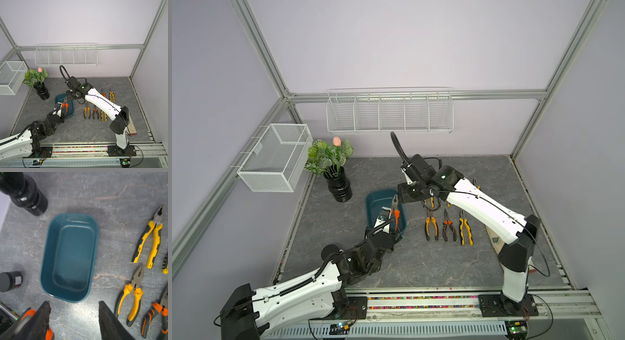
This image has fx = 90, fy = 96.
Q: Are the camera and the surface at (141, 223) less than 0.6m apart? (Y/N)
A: Y
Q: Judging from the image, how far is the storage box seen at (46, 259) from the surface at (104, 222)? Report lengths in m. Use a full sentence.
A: The vector from the storage box seen at (46, 259) to the surface at (104, 222) has a length of 0.230m.
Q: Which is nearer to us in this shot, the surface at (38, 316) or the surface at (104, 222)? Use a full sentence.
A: In the comparison between the surface at (38, 316) and the surface at (104, 222), the closer to the camera is the surface at (38, 316).
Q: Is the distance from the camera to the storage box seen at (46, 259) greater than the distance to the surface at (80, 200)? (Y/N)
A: N
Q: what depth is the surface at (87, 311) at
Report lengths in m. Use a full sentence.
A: From where the picture was taken, the surface at (87, 311) is about 0.322m away.
